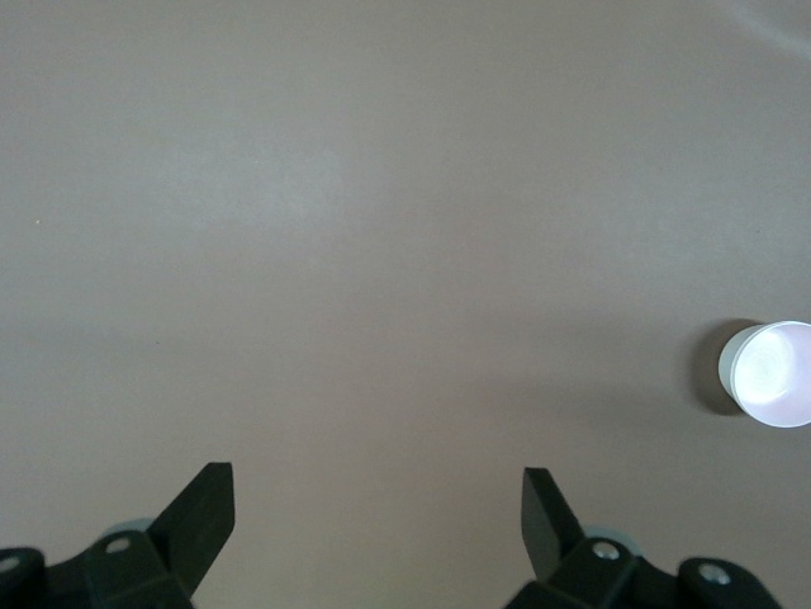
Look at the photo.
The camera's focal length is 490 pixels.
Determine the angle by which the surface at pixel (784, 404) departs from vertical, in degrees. about 58 degrees
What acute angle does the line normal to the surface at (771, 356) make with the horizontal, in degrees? about 87 degrees
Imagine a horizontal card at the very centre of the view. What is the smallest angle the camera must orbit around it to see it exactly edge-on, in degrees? about 84 degrees
